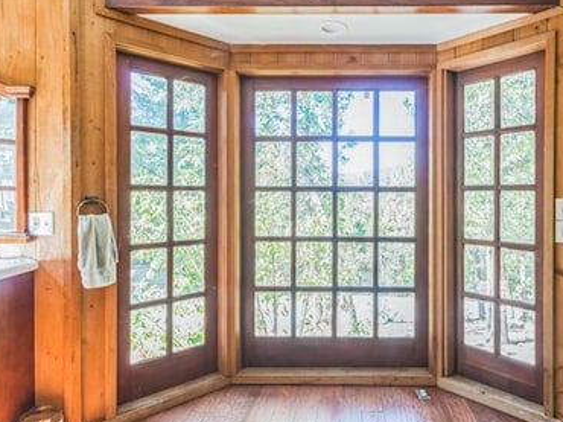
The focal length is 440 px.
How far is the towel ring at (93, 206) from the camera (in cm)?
213.7
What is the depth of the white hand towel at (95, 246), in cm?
208.2
